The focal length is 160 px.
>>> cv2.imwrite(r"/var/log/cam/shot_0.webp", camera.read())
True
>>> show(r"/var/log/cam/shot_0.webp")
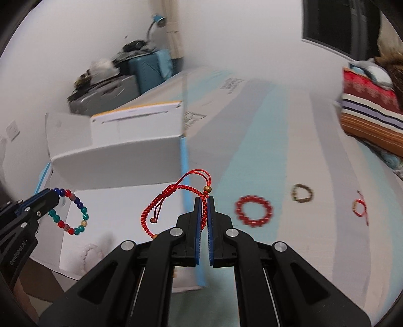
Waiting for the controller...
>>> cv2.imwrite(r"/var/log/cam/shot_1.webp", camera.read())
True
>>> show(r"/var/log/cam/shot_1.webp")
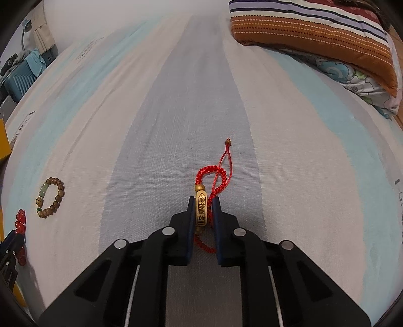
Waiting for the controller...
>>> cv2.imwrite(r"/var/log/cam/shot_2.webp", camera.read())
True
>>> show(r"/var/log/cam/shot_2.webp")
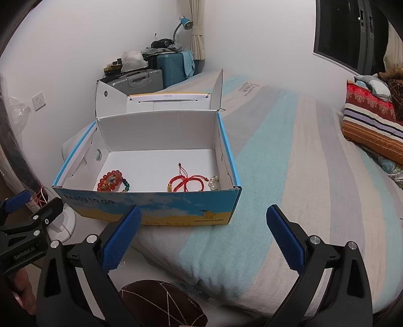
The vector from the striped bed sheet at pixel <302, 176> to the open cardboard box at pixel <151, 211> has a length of 388 mm.
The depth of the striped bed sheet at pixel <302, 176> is 374 mm.
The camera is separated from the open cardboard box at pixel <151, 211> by 229 mm.
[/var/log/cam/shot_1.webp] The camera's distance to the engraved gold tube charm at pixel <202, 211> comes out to 113 mm.
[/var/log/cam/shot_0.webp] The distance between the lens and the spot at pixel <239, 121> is 565 mm.
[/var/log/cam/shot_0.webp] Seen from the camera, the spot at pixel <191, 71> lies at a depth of 1079 mm.
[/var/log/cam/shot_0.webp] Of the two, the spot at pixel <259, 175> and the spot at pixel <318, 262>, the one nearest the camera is the spot at pixel <318, 262>.
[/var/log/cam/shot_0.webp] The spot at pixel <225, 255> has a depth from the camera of 66 mm.
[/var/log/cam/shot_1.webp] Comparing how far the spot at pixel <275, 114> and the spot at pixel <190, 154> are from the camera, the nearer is the spot at pixel <190, 154>.
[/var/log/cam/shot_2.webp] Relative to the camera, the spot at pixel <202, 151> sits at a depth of 430 mm.
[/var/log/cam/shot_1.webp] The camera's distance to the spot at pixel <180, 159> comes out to 152 mm.
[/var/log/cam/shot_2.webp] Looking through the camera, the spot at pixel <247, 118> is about 635 mm away.
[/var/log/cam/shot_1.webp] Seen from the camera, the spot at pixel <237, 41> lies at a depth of 406 mm.
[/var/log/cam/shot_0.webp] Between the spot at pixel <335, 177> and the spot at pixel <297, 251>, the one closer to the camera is the spot at pixel <297, 251>.
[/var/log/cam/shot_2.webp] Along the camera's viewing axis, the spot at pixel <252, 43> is 959 mm out.
